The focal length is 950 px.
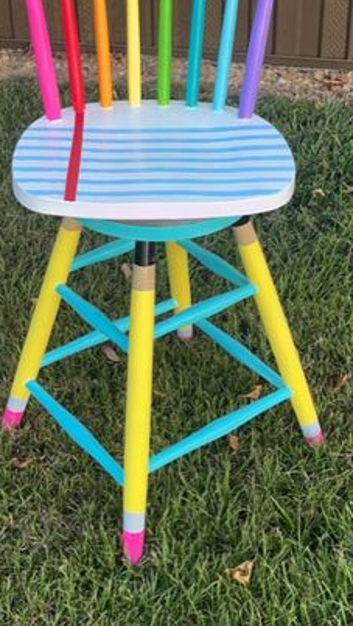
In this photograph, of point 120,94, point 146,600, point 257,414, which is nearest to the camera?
point 146,600

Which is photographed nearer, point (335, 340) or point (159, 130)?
point (159, 130)

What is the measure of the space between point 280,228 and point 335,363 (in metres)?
0.44

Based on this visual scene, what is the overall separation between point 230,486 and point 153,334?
1.04ft

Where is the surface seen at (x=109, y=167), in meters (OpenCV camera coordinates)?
(-0.09, -0.19, 1.21)

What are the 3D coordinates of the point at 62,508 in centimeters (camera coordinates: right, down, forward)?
(-16, 27, 138)

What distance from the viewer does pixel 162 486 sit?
1415 millimetres

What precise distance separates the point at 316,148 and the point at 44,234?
0.72 m

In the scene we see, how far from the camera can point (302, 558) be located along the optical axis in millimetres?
1304

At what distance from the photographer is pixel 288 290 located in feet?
5.91

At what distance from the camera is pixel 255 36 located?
1.29 metres

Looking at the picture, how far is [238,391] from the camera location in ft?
5.18

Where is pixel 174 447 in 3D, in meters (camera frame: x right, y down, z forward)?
(0.00, 0.18, 1.30)

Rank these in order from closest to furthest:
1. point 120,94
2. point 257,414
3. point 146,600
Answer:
point 146,600, point 257,414, point 120,94

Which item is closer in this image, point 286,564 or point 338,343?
point 286,564

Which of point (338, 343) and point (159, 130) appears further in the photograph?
point (338, 343)

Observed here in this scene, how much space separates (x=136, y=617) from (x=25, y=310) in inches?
26.9

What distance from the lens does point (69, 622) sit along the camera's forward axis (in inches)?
48.3

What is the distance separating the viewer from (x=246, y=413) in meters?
1.35

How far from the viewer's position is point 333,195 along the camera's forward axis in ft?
6.84

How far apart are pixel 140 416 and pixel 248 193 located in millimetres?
316

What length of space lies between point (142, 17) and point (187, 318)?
1.72 meters

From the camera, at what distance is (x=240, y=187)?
1.15m
